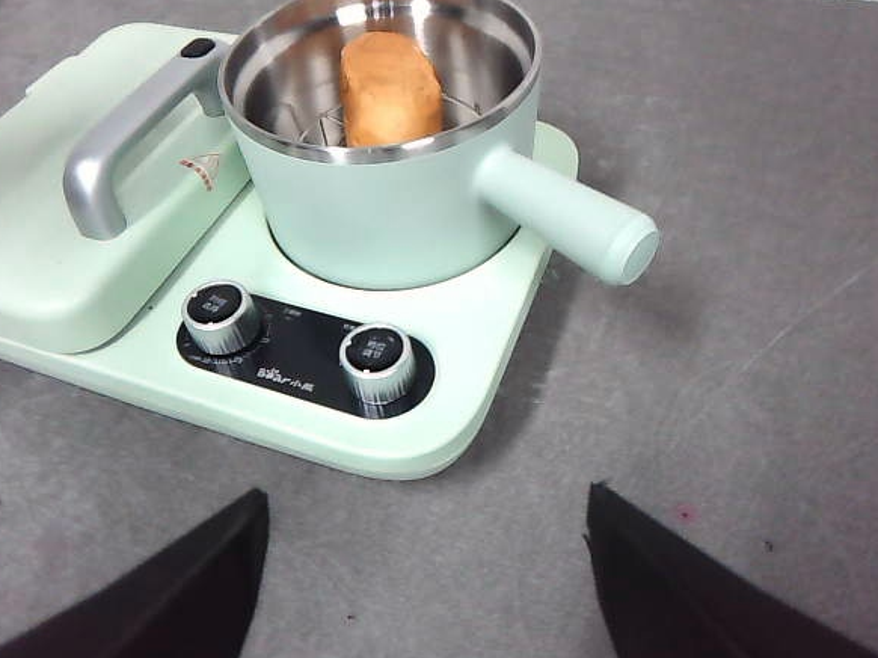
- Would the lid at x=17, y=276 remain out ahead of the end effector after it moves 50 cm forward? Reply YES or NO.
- NO.
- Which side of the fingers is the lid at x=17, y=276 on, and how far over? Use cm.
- Left: 20.0 cm.
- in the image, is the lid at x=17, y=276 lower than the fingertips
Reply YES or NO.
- NO.
